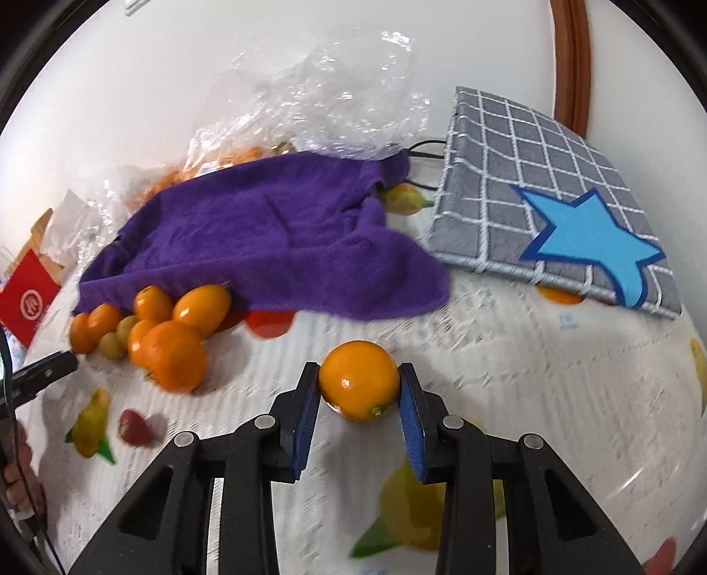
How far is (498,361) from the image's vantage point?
128 mm

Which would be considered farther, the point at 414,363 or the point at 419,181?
the point at 419,181

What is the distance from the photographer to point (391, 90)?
0.761 ft

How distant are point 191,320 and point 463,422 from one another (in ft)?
0.514

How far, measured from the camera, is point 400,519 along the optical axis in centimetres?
8.4

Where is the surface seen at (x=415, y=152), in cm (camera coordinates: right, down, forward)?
(7.4, -19.3, 31.3)

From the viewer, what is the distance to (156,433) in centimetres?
11.7

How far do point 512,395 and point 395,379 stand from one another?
6.5 centimetres

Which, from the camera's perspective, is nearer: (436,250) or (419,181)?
(436,250)

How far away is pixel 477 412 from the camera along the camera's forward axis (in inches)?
4.45

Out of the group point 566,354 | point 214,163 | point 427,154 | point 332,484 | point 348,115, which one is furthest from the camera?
point 214,163

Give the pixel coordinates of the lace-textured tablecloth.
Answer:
(508,398)

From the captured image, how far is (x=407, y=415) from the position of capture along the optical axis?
0.305ft

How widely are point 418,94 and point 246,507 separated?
1.119ft

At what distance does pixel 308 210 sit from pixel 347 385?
19.1cm

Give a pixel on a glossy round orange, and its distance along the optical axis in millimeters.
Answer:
[359,380], 101 millimeters

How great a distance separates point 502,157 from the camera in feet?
0.745

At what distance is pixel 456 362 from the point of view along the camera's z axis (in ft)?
0.433

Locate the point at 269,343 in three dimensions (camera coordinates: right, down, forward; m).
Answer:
(-0.053, 0.025, 0.156)
